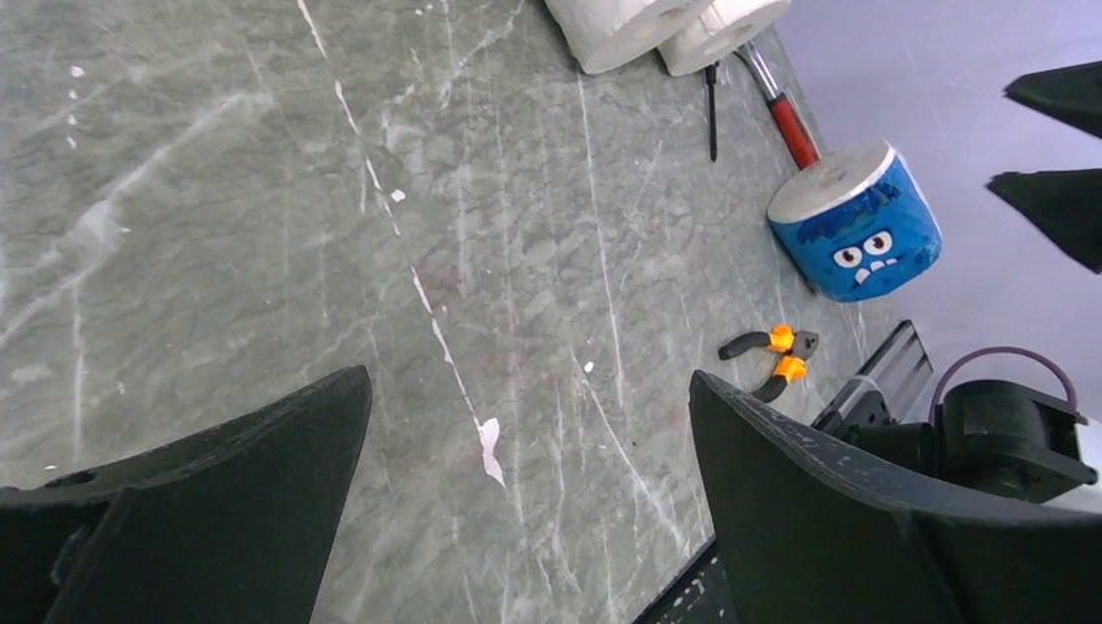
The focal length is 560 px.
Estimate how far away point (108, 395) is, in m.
0.188
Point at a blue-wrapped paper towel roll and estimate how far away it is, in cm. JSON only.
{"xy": [851, 217], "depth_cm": 45.7}
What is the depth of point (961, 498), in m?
0.069
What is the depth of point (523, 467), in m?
0.284
